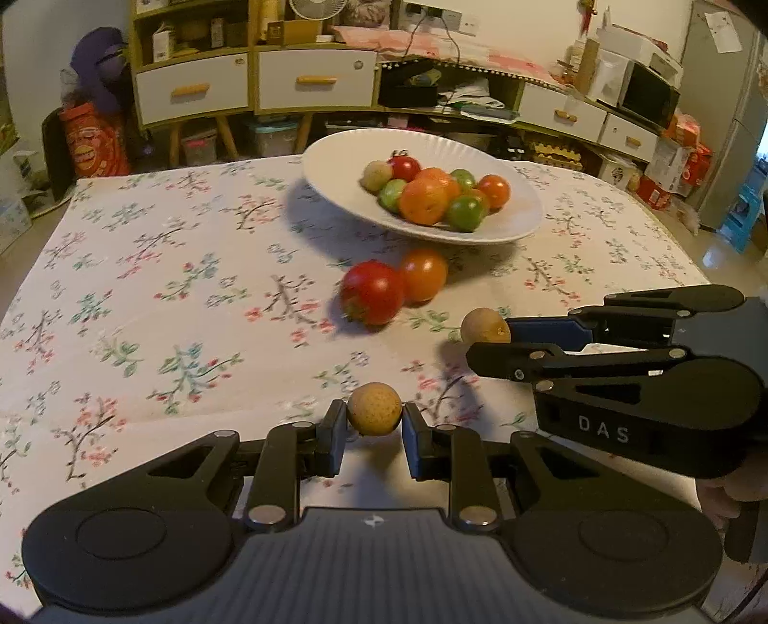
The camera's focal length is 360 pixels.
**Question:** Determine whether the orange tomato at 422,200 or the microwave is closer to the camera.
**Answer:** orange tomato

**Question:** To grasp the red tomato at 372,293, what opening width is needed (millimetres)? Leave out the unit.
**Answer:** 37

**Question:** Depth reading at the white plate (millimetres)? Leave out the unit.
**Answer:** 291

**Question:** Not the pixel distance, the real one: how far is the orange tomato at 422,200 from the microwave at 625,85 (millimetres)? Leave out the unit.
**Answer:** 1530

